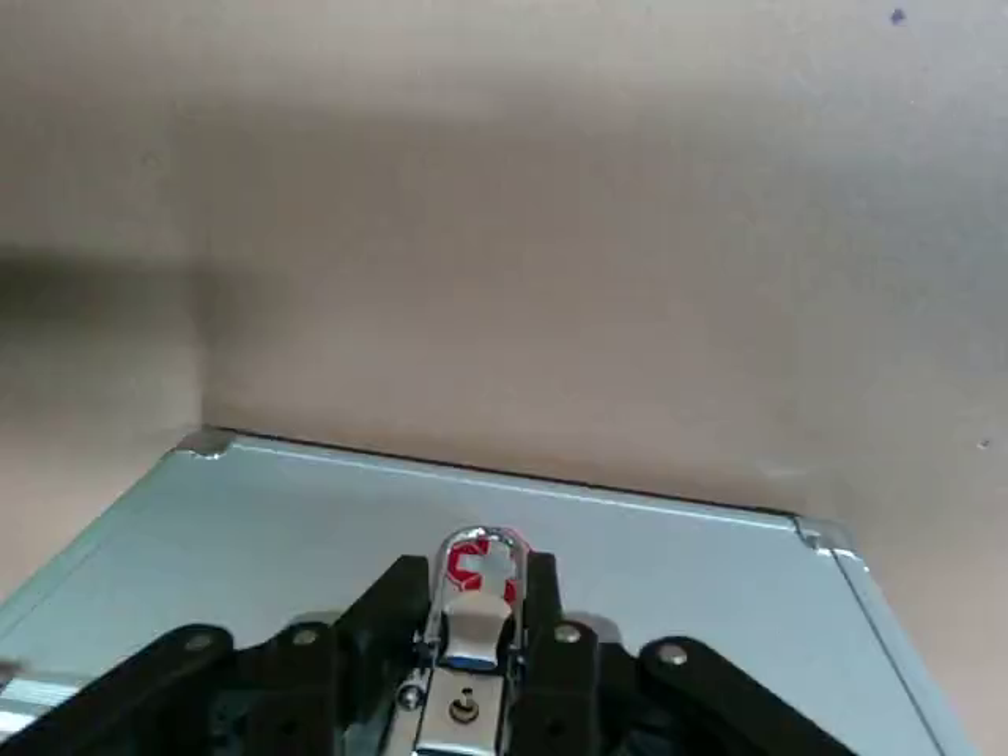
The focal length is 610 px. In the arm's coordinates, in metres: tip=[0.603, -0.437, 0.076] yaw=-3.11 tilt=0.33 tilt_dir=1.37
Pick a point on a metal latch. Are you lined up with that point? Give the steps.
Metal latch: pixel (468, 630)
Where the gripper would land: (474, 584)
Offset right in the picture: about 0.001 m
Offset up in the picture: about 0.002 m
Picture right, in the arm's axes = (cos(yaw), sin(yaw)) = (cos(-3.11), sin(-3.11)) = (-1.000, -0.032)
Picture up, in the arm's axes = (-sin(yaw), cos(yaw)) = (0.032, -1.000)
Move = offset right * picture right + offset up * picture up = 0.001 * (-1.000, -0.032) + 0.002 * (0.032, -1.000) = (-0.001, -0.002) m
Target = tip + move = (0.603, -0.437) + (-0.001, -0.002) = (0.602, -0.439) m
Length of the move = sqrt((-0.001)^2 + (-0.002)^2) = 0.002 m
Lined up (within 0.02 m)? 0.002 < 0.02, so yes
